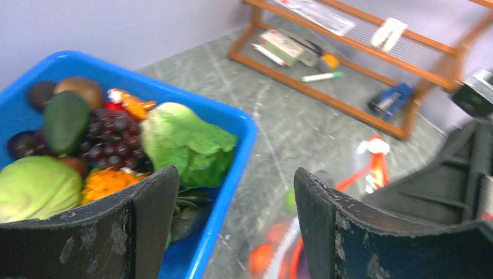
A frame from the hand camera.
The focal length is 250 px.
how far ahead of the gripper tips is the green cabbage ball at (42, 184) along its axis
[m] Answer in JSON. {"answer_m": 0.072}
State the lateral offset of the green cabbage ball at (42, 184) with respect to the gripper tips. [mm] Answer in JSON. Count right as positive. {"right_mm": -252}
